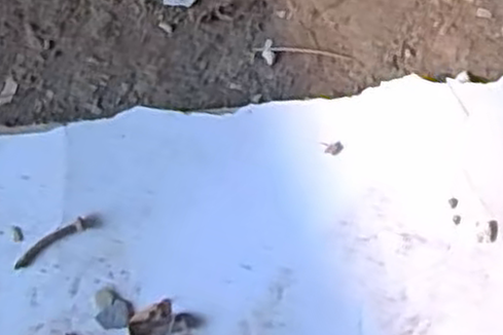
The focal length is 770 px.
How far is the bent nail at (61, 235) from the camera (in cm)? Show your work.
Edges: (14, 264), (99, 216)
Real size ≈ 3.8 cm
Size in the image = sqrt((99 - 14)^2 + (264 - 216)^2) = 98 px
Depth = focal length * real size / size in the image = 770 * 3.8 / 98 = 29.9 cm
